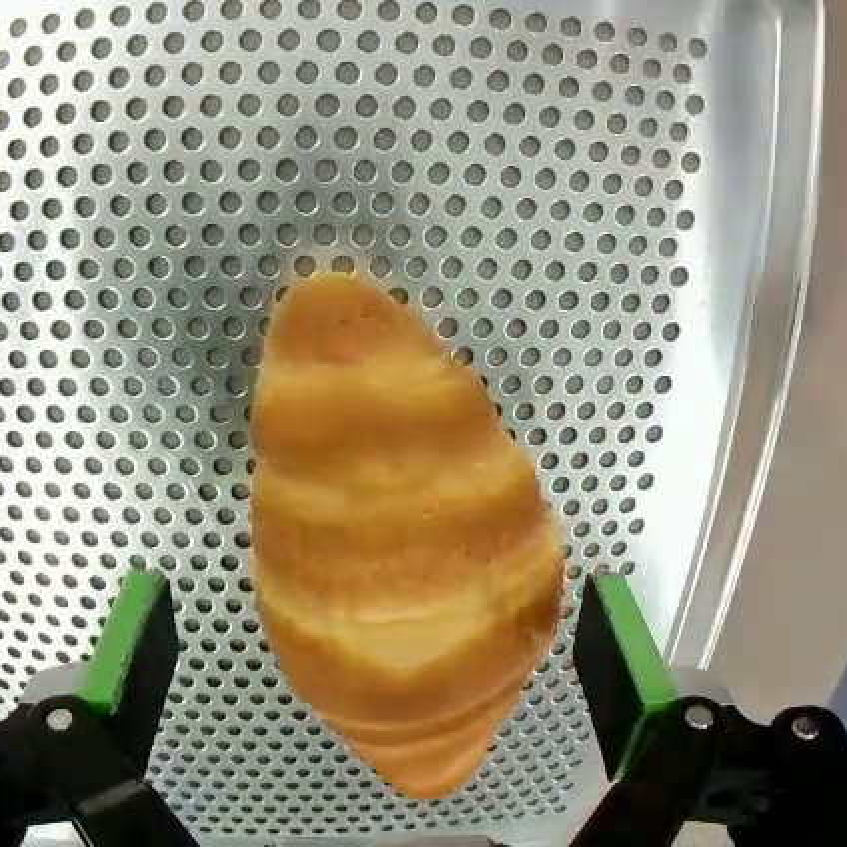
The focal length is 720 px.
**Question:** Measured side to side, is the golden croissant-shaped bread larger than 8cm? Return JSON.
**Answer:** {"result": false}

